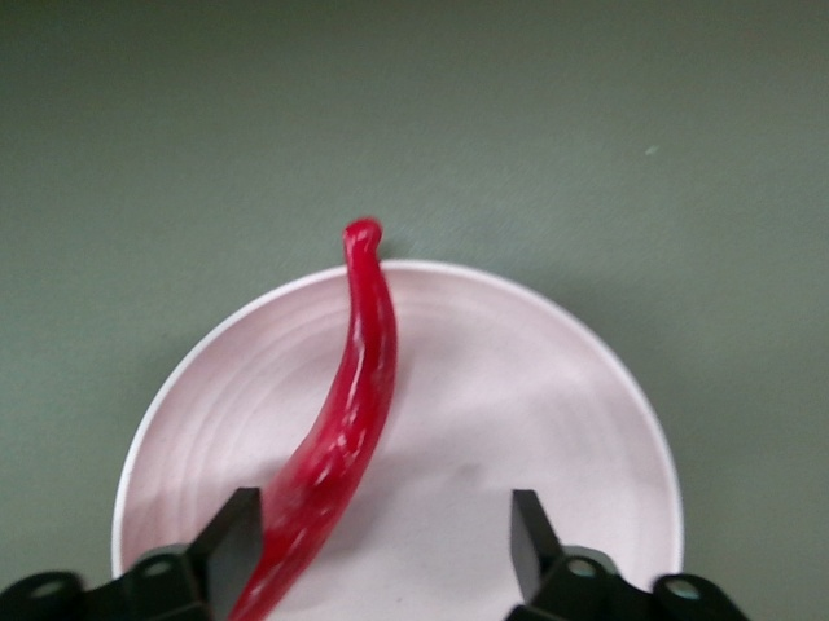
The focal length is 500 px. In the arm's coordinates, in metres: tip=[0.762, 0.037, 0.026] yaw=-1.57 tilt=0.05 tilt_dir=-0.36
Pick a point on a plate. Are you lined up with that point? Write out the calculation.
Plate: pixel (513, 397)
Going straight down, the gripper lands at: (390, 475)
Gap right in the image ≈ 0.048 m
Gap up in the image ≈ 0.029 m
Image right, in the arm's axes = (cos(yaw), sin(yaw)) = (cos(-1.57), sin(-1.57)) = (0.001, -1.000)
Image up, in the arm's axes = (-sin(yaw), cos(yaw)) = (1.000, 0.001)
Move = gap right · image right + gap up · image up = 0.048 · (0.001, -1.000) + 0.029 · (1.000, 0.001) = (0.029, -0.048) m
New position = tip + move = (0.762, 0.037) + (0.029, -0.048) = (0.791, -0.011) m
Length of the move = √(0.029² + (-0.048)²) = 0.056 m
Lined up (within 0.02 m)? 0.056 ≥ 0.02, so no
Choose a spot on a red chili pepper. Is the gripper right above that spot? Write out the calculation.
Red chili pepper: pixel (308, 492)
Going straight down, the gripper lands at: (390, 475)
Gap right in the image ≈ -0.026 m
Gap up in the image ≈ 0.003 m
Image right, in the arm's axes = (cos(yaw), sin(yaw)) = (cos(-1.57), sin(-1.57)) = (0.001, -1.000)
Image up, in the arm's axes = (-sin(yaw), cos(yaw)) = (1.000, 0.001)
Move = gap right · image right + gap up · image up = -0.026 · (0.001, -1.000) + 0.003 · (1.000, 0.001) = (0.003, 0.026) m
New position = tip + move = (0.762, 0.037) + (0.003, 0.026) = (0.765, 0.063) m
Length of the move = √(0.003² + 0.026²) = 0.026 m
Lined up (within 0.02 m)? 0.026 ≥ 0.02, so no
